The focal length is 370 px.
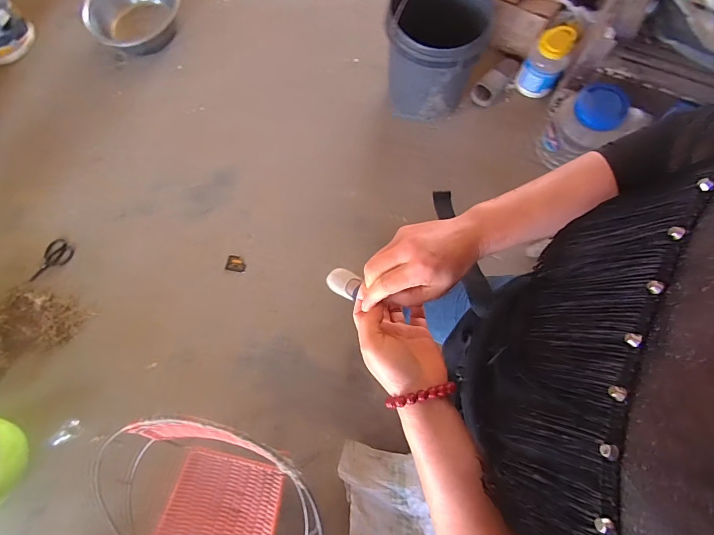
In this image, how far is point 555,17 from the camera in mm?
1476

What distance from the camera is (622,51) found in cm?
129.5

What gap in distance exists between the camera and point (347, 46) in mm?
1767

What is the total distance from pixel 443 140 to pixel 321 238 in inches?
26.88

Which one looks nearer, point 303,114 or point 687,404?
point 687,404

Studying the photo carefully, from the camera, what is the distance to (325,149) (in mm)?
1644

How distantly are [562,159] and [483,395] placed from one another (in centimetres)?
134.8

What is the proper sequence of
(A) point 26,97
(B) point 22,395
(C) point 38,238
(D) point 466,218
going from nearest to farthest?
(D) point 466,218 < (B) point 22,395 < (C) point 38,238 < (A) point 26,97

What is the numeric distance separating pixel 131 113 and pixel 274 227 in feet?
2.803

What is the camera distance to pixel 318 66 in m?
1.796

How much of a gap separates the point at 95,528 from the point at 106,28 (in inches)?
82.34

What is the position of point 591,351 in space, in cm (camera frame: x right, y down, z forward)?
(13.7, 4.9, 21.7)

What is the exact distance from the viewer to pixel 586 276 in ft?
0.808

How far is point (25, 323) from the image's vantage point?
1.470 m

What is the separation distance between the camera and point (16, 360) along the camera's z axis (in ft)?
4.401

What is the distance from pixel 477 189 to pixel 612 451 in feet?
4.923

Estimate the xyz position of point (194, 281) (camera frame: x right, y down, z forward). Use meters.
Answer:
(-0.625, 0.054, 1.432)

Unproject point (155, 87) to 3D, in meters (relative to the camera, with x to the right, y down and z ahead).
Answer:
(-0.923, -0.824, 1.700)

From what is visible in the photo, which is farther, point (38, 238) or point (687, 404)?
point (38, 238)

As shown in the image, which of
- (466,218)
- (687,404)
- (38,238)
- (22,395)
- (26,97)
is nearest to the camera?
(687,404)

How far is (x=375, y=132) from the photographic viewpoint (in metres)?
1.640

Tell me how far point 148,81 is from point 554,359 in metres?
2.049

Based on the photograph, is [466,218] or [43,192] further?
[43,192]
